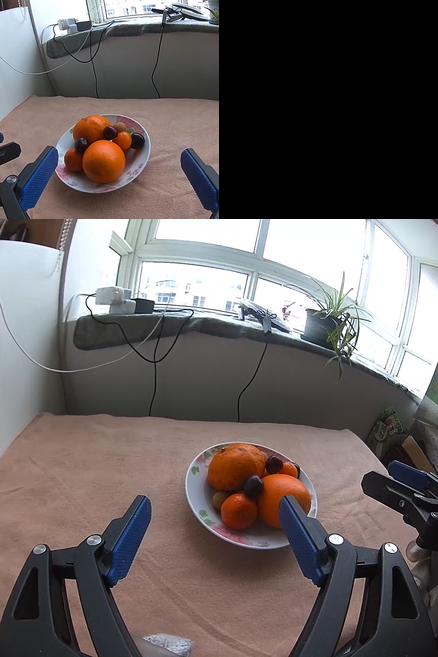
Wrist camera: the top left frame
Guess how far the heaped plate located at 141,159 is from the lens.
around 22.6 cm
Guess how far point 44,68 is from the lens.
around 65.4 cm
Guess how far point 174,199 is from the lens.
around 17.5 cm
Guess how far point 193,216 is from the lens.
around 14.2 cm
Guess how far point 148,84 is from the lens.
around 51.3 cm
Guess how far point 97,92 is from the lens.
around 61.1 cm
